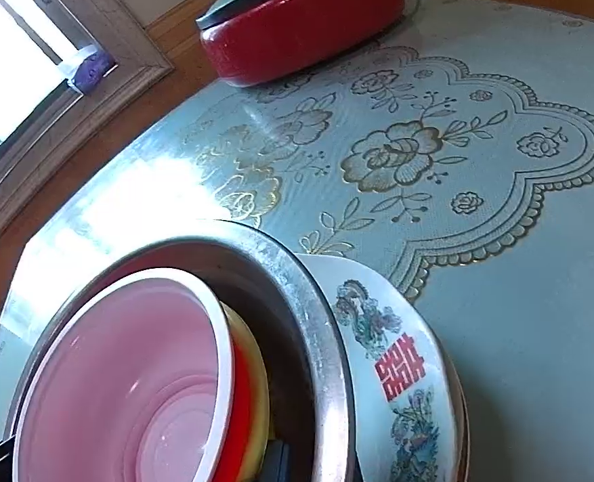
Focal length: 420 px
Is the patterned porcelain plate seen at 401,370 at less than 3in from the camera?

nope

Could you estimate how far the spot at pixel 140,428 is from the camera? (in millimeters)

156mm

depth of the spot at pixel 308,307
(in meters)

0.11m

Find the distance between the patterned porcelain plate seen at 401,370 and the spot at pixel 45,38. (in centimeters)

162cm

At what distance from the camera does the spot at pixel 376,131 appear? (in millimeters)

367mm

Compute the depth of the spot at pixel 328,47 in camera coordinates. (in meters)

0.54m

